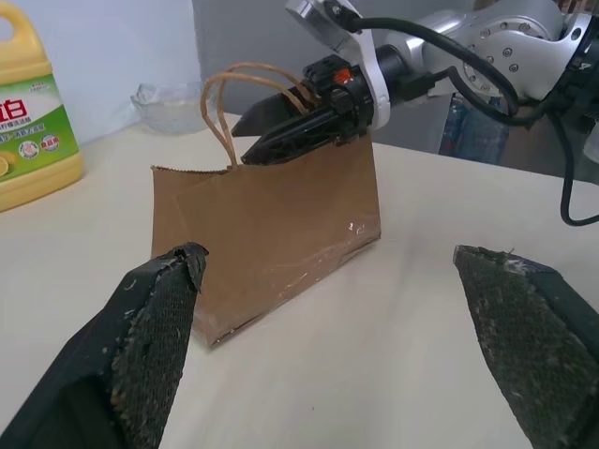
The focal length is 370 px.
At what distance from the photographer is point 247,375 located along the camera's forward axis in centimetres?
26.6

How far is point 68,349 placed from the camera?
0.061 m

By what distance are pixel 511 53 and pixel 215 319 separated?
0.268m

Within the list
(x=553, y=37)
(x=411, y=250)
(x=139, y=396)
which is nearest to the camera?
(x=139, y=396)

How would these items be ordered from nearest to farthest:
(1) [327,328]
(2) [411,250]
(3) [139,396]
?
(3) [139,396]
(1) [327,328]
(2) [411,250]

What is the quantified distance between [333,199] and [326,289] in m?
0.082

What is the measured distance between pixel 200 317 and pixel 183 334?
0.190 meters

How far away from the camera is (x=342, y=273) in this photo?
0.355m

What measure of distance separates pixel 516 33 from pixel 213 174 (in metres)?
0.207

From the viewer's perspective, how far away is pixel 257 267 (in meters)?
0.291

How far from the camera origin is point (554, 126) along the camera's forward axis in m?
0.249

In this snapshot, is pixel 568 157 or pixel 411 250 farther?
pixel 411 250

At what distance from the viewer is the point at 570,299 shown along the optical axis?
0.068m

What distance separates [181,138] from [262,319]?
45.9 cm

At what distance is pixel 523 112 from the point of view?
9.69 inches

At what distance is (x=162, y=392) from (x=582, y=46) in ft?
0.917

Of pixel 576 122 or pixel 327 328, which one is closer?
pixel 576 122

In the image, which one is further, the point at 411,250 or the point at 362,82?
the point at 411,250

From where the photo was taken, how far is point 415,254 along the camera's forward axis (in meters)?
0.376

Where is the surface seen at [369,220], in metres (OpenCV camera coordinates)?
(0.068, -0.003, 0.361)

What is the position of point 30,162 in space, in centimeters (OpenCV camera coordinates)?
(-33.1, -7.6, 45.1)

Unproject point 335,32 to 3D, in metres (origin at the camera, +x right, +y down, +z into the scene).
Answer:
(0.023, -0.124, 0.239)

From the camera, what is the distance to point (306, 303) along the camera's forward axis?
323 millimetres
